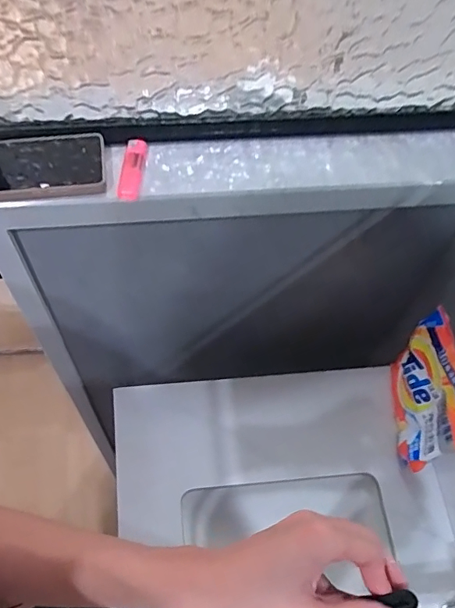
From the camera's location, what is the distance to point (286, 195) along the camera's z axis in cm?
58.6

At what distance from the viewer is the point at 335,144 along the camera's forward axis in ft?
2.055

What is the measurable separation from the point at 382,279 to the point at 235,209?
0.328 meters

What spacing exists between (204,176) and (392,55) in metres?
0.232

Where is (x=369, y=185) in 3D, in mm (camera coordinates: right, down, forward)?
(160, -120, 599)

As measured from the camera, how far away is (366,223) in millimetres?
657

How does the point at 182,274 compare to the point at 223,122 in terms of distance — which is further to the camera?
the point at 182,274

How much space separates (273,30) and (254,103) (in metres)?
0.072

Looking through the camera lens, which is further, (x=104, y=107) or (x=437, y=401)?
(x=437, y=401)

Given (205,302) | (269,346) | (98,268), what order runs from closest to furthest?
(98,268) → (205,302) → (269,346)

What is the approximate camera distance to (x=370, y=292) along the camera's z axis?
0.833 m

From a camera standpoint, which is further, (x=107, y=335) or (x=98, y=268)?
(x=107, y=335)

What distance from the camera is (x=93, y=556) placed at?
0.298m

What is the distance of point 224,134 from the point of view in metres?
0.609

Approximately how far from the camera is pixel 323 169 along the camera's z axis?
61.9 centimetres

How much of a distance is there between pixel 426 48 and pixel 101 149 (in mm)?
364

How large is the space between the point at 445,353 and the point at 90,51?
0.522 m

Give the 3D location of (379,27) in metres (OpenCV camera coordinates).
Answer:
(0.151, -0.258, 0.573)

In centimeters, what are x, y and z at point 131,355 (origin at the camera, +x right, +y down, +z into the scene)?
(-16.6, 9.7, 81.1)

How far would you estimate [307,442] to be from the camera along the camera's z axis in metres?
0.701

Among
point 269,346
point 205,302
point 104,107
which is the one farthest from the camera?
point 269,346

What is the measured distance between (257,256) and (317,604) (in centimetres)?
47.7

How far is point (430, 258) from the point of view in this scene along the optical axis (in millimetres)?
733
